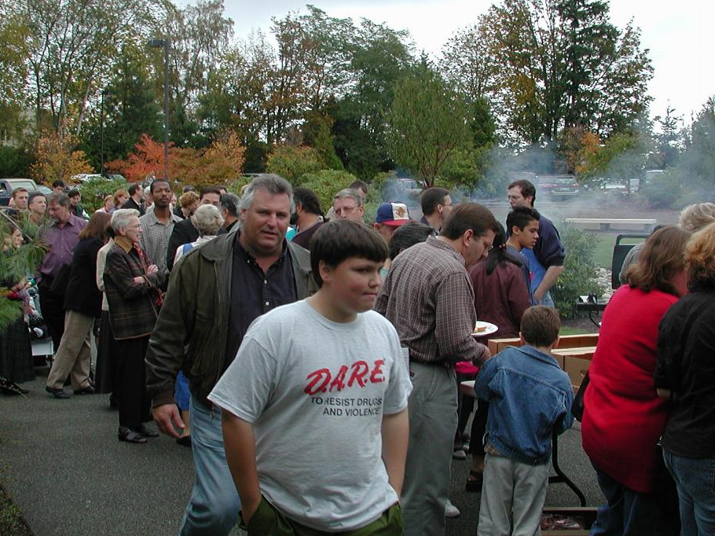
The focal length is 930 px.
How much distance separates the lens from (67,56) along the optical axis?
53.4 metres

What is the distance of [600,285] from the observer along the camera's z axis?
46.4 ft

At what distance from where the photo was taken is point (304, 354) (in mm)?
2952

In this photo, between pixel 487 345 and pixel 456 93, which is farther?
pixel 456 93

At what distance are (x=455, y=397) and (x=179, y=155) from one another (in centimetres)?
3597

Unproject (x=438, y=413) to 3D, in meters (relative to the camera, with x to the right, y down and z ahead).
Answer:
(0.40, 0.72, 4.63)

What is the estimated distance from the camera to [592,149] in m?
40.5

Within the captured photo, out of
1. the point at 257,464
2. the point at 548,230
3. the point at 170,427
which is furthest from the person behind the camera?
the point at 548,230

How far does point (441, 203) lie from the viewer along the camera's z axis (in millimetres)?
7381

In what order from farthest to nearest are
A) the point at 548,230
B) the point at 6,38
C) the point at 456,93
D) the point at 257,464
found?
the point at 6,38 > the point at 456,93 > the point at 548,230 > the point at 257,464

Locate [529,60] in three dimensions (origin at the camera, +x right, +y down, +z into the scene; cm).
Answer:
(1026, -1238, 5481)

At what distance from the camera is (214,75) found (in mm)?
59346

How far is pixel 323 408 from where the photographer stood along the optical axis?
2983 millimetres

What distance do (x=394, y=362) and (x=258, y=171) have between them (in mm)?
53783

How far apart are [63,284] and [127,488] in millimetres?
3842

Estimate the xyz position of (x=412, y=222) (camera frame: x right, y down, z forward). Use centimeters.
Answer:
(43, -35, 713)

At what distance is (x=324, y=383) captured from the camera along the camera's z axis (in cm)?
296

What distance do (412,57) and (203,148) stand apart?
14605mm

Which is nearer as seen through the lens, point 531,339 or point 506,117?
point 531,339

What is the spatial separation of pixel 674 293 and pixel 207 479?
85.6 inches

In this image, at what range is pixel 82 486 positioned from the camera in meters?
6.38

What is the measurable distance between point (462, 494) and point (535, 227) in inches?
82.8

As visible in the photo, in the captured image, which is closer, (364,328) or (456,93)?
(364,328)
